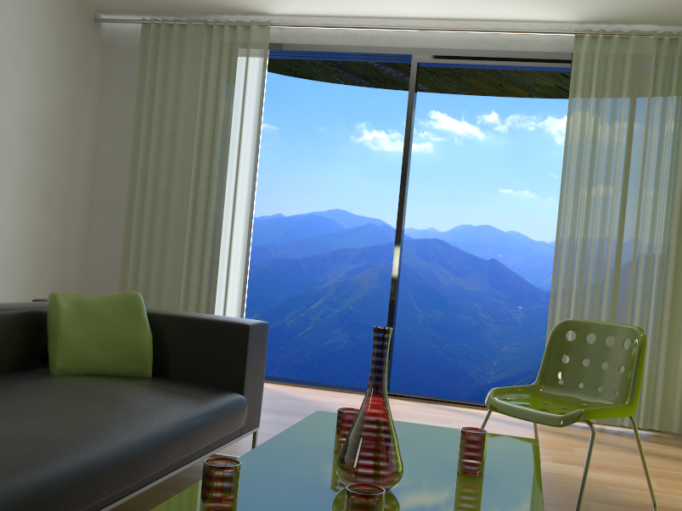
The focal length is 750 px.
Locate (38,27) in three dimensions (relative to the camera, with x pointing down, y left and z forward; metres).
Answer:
(-1.52, 2.02, 5.19)

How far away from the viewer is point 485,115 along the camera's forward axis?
11357 millimetres

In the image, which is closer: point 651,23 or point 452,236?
point 651,23

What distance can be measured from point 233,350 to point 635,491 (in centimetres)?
190

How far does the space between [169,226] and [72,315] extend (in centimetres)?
264

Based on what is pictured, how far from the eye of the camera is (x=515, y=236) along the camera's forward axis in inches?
440

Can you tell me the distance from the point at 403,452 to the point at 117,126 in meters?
4.39

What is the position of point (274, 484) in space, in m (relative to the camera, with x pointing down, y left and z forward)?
(0.55, 0.16, 1.81)

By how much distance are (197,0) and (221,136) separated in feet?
3.07

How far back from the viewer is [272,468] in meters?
1.94

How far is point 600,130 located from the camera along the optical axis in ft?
16.1

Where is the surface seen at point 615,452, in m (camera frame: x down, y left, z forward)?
(1.10, -1.53, 4.11)

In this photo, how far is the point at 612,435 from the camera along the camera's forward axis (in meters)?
4.60

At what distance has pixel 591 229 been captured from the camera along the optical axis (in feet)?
16.1

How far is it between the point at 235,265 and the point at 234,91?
126cm

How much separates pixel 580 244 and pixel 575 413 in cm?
239

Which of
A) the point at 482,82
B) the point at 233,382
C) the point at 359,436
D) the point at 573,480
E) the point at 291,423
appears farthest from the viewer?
the point at 482,82

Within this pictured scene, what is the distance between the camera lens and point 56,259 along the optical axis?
5565mm

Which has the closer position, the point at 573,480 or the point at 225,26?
the point at 573,480

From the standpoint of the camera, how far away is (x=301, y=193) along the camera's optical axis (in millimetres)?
11470

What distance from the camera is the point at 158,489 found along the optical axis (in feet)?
9.21

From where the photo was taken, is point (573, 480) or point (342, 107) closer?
point (573, 480)

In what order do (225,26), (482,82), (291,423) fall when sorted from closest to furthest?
1. (291,423)
2. (225,26)
3. (482,82)
